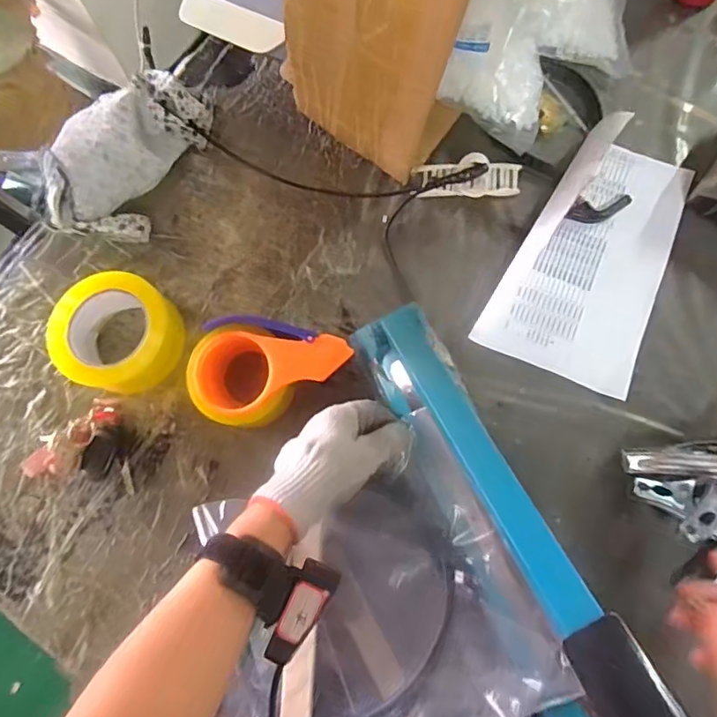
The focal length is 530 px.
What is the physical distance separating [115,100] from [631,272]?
2.048 ft

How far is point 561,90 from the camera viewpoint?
2.024 feet

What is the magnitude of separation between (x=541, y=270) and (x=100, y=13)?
1180 mm

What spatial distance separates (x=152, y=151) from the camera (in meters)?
0.60

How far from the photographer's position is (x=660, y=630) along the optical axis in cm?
49.1

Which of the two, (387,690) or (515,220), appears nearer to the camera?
(387,690)

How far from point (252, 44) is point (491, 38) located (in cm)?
30.0

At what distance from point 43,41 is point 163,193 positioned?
39.24 inches

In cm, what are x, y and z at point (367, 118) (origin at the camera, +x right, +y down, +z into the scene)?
(0.9, -24.9, 52.6)

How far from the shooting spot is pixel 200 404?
1.667ft

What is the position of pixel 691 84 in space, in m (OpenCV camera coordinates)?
(0.417, -0.345, 0.630)

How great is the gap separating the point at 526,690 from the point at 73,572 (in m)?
0.43

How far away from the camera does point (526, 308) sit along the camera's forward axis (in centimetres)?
57.7

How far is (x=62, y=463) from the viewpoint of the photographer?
53.3 centimetres

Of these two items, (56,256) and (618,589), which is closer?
(618,589)

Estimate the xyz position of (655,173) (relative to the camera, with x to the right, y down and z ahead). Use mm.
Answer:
(352, -222, 605)

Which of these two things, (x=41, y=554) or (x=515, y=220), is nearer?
(x=41, y=554)

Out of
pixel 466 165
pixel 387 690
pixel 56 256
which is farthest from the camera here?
pixel 56 256

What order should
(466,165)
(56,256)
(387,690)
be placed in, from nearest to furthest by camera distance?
(387,690)
(466,165)
(56,256)

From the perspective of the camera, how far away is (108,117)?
582mm

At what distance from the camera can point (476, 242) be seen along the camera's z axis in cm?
59.2

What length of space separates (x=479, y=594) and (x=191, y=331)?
390 millimetres

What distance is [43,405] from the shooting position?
22.24 inches
